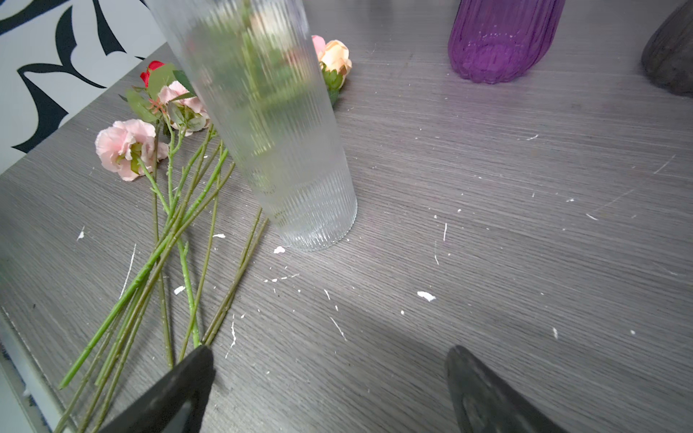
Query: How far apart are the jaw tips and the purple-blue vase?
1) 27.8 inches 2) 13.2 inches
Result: 2)
